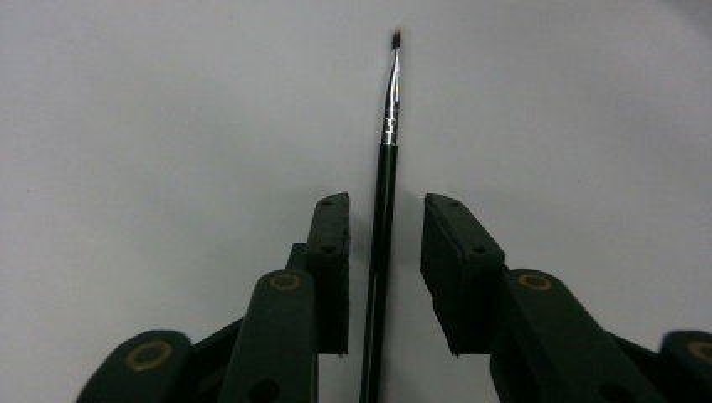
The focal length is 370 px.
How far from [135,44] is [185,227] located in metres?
0.061

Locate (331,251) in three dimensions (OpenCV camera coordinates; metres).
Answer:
(-0.005, 0.010, 0.074)

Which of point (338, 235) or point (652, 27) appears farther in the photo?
point (652, 27)

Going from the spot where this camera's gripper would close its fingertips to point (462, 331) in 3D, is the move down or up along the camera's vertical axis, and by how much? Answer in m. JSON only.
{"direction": "down", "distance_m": 0.018}

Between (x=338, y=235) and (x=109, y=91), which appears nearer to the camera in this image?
(x=338, y=235)

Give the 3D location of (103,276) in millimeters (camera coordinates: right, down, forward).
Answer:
(-81, 24, 117)

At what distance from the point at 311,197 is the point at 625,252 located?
0.101 metres

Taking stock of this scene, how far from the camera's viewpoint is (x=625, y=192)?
11.5cm

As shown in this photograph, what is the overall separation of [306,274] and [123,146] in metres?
0.086

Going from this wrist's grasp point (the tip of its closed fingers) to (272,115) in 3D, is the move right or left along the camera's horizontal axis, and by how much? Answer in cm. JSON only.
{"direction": "left", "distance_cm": 3.5}

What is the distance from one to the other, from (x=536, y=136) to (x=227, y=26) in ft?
0.343

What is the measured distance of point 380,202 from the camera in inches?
4.51

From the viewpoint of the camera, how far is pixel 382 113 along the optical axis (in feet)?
0.379

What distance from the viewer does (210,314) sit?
116mm

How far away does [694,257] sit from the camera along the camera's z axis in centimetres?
11.4

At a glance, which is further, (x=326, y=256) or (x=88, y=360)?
(x=88, y=360)

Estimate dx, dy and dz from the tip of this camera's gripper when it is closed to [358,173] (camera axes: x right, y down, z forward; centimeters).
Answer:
(-0.8, -1.7, 0.3)

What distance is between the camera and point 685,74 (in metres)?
0.114

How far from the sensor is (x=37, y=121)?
117 mm

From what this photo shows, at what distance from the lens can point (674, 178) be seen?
0.375ft

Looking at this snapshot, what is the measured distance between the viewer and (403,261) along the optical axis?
0.379ft

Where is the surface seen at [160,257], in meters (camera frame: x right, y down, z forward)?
(-0.062, 0.018, 0.116)

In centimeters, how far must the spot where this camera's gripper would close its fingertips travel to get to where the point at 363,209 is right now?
0.9

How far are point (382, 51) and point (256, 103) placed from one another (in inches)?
1.71

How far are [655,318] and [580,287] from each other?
1.01 inches
